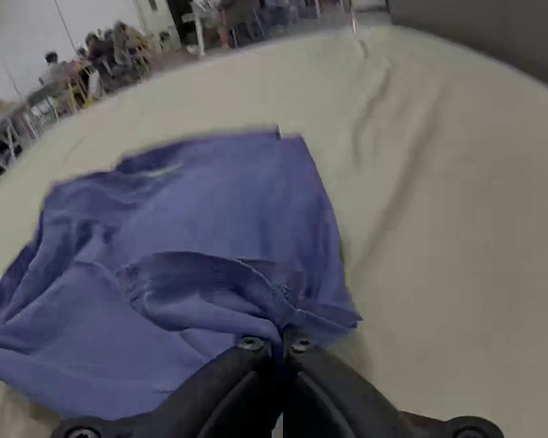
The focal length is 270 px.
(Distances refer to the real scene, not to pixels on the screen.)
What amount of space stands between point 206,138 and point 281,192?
202mm

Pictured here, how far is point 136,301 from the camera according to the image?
0.225 meters

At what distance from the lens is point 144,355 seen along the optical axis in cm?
19.4

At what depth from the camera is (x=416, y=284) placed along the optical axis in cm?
20.2

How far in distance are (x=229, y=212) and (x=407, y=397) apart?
229 millimetres

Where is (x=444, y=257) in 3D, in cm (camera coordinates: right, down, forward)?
(15.1, 3.5, 21.2)

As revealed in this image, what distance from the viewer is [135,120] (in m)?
0.660

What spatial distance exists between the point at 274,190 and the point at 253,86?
0.456 m

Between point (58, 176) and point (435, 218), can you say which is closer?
point (435, 218)

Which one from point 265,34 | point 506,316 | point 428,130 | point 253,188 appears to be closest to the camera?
point 506,316

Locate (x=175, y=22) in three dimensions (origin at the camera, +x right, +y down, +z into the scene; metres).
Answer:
(-2.381, -4.705, 5.192)

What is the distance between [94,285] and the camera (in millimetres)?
250

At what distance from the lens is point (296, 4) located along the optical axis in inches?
207.26

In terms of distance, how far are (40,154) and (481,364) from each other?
129.0 cm

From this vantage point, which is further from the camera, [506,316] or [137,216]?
[137,216]

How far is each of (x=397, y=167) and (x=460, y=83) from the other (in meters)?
0.366

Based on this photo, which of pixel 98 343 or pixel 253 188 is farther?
pixel 253 188

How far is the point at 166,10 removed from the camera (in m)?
4.919

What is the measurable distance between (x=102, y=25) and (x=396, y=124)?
25.119ft

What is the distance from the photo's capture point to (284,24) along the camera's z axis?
15.743 feet

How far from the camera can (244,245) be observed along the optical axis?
24.9cm

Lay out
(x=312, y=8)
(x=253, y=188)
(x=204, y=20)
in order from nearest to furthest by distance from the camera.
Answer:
(x=253, y=188), (x=204, y=20), (x=312, y=8)

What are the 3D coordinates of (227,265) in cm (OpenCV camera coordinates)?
(-3.6, 3.6, 21.0)
